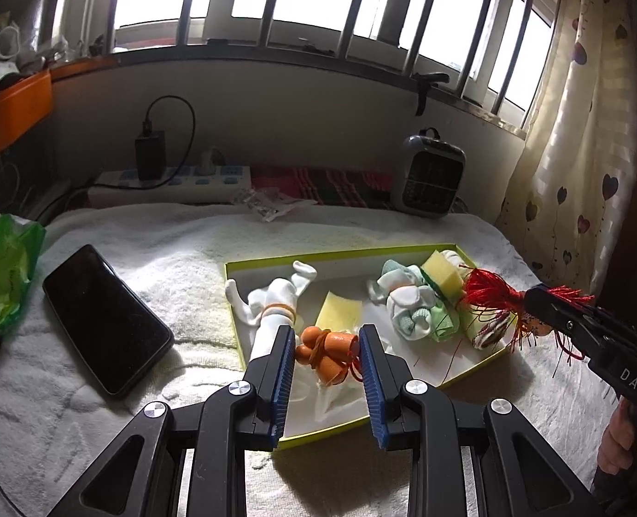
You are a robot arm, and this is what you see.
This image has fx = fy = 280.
Estimate how far from the lens the spot at (437,54) is.
The spot at (437,54) lies at roughly 50.5 centimeters from the camera.
I'd like to know which is nearer the camera: the spot at (239,392) or the spot at (106,220).
Of the spot at (239,392) and the spot at (106,220), the one in front from the camera's view is the spot at (239,392).
What's the z-distance of the spot at (364,419) from the camera?
Relative to the camera, the spot at (364,419) sits at a depth of 15.4 centimeters.
Estimate the camera's range to the spot at (257,262).
The estimated depth of the spot at (257,262) from the camera is 24.0 centimeters.
what is distance of the spot at (458,397) to the camera
The camera sees the spot at (458,397) at a depth of 20.9 centimeters.
How much distance separates the camera from the spot at (315,296)?
The camera sees the spot at (315,296) at a depth of 26.3 centimeters.
Say how far the spot at (364,419) is from the spot at (106,220).
Measured in 3D, the distance from the spot at (364,419) to the spot at (106,220) is 34.5 centimeters.
